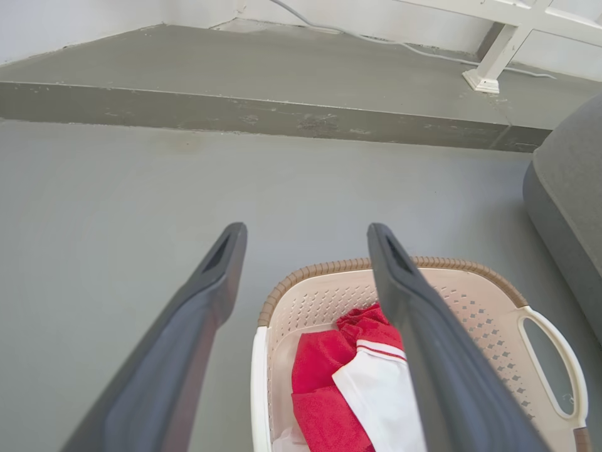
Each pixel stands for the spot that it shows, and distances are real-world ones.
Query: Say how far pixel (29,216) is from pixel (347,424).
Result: About 0.481 m
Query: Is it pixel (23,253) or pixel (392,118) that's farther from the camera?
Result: Pixel (392,118)
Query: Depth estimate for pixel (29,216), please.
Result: About 0.408 m
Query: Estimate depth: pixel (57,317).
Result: About 0.350 m
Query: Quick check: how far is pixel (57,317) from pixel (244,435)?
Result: About 0.255 m
